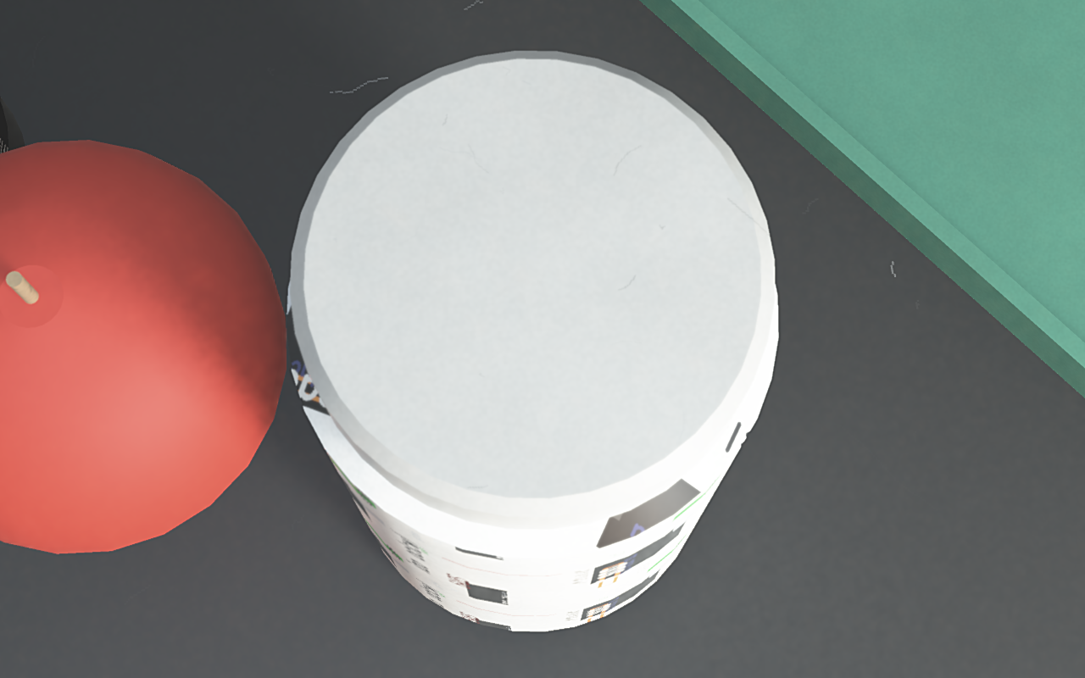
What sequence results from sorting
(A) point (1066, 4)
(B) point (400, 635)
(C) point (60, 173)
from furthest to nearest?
(A) point (1066, 4) → (B) point (400, 635) → (C) point (60, 173)

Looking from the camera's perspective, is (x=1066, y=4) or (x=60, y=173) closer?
(x=60, y=173)

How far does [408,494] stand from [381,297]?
0.027m

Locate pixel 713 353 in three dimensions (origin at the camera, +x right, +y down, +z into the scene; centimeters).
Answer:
(2.1, 0.2, 23.5)

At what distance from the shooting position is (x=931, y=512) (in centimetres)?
36.3

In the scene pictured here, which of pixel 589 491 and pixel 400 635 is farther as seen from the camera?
pixel 400 635

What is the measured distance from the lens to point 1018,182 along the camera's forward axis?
0.377m

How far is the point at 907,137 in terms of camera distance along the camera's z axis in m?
0.379

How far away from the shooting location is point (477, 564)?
0.263 metres

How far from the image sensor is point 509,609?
315 mm

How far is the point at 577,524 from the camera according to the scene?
24.2 centimetres

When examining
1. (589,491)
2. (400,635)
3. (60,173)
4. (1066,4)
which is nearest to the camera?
(589,491)

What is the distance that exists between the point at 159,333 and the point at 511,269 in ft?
0.297

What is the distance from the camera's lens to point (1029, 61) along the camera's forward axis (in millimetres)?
383

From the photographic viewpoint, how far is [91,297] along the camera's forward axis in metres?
0.303

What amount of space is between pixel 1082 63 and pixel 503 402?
7.84 inches

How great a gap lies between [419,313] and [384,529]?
0.181 feet

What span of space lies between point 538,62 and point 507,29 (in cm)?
14.5

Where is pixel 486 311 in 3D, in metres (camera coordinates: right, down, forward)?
(-0.007, -0.003, 0.236)

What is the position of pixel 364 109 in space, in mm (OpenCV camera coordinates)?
(-36, -47, 383)

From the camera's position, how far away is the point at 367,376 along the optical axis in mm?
234

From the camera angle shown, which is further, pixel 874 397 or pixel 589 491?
pixel 874 397

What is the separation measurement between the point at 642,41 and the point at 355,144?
0.512 ft
